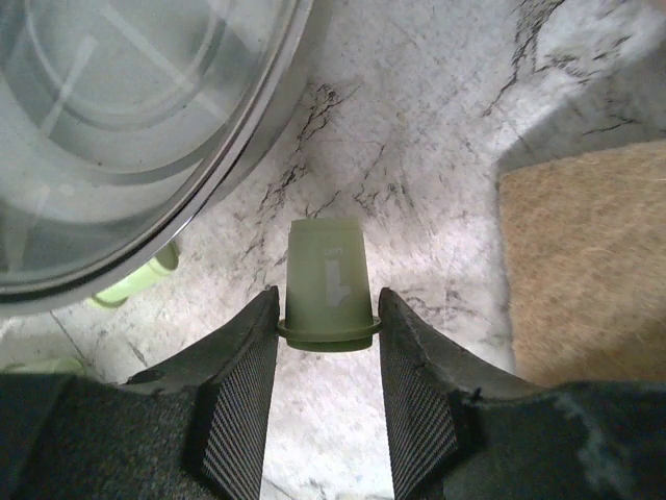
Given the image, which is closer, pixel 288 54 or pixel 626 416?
pixel 626 416

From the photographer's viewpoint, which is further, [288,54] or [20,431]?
[288,54]

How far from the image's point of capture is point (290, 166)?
188 millimetres

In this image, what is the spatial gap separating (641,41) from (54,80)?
0.878 feet

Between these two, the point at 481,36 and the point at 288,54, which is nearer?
the point at 288,54

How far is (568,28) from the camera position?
0.495 feet

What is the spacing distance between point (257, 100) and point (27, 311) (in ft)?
0.346

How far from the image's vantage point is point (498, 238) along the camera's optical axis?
169 mm

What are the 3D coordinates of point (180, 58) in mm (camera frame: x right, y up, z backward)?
(-74, 92, -193)

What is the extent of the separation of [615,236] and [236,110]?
0.124 m

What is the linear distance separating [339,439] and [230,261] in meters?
0.104

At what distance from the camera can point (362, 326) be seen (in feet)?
0.432

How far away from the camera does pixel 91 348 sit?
9.37 inches

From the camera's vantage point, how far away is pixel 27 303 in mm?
134

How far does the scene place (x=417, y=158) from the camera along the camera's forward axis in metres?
0.173

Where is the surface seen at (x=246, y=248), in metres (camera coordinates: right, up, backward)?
(-0.044, 0.002, -0.201)

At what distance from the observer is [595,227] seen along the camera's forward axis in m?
0.136

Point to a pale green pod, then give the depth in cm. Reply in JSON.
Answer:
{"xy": [325, 273], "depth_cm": 13.5}
